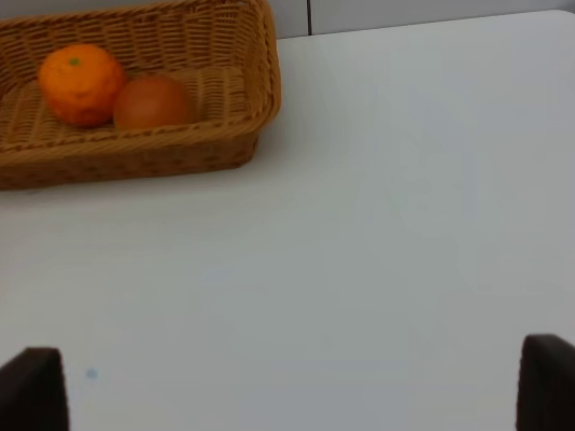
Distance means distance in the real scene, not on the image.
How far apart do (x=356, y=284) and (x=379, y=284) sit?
1.6cm

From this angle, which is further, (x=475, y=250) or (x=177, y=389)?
(x=475, y=250)

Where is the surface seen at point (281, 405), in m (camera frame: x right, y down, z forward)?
(-0.004, 0.116, 0.400)

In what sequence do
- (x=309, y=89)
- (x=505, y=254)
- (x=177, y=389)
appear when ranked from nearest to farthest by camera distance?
(x=177, y=389) < (x=505, y=254) < (x=309, y=89)

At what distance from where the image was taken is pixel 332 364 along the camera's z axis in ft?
1.367

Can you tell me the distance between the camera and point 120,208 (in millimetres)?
526

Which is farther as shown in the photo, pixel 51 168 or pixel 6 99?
pixel 6 99

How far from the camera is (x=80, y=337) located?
44.5cm

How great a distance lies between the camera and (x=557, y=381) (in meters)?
0.111

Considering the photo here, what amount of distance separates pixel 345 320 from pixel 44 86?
32.2cm

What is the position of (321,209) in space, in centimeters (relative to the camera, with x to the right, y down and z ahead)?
(2.7, -0.5, 50.9)

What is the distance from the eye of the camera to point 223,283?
46.7 cm

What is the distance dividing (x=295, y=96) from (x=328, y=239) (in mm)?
179

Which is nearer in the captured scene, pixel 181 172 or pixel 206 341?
pixel 206 341

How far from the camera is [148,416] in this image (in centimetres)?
40.2

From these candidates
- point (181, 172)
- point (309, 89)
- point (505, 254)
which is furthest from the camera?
point (309, 89)

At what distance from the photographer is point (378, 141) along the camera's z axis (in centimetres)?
55.7

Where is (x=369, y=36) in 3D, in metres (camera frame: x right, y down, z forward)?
(0.084, -0.183, 0.667)

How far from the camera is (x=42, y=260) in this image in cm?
49.5

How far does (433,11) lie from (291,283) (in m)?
0.358

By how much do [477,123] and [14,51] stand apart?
43.1cm

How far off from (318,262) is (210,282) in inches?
3.14

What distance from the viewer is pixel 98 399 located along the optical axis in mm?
412
